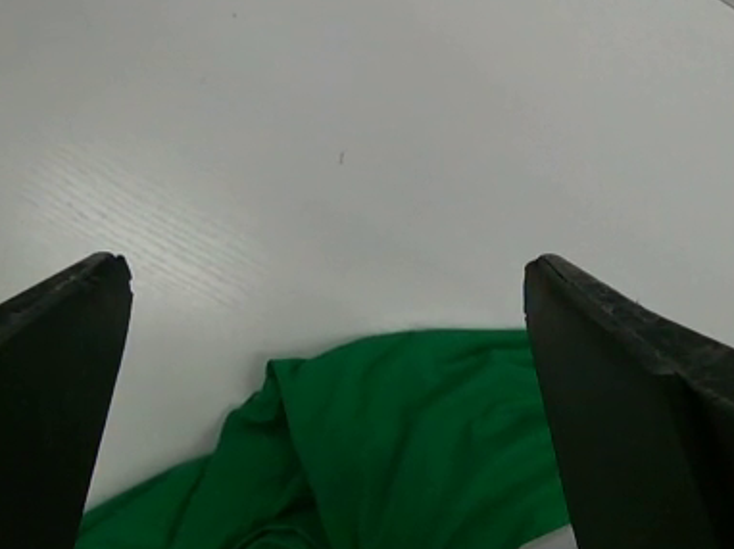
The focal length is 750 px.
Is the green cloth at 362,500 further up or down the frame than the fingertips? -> down
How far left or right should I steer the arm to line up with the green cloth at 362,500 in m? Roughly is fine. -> right by 0.01 m
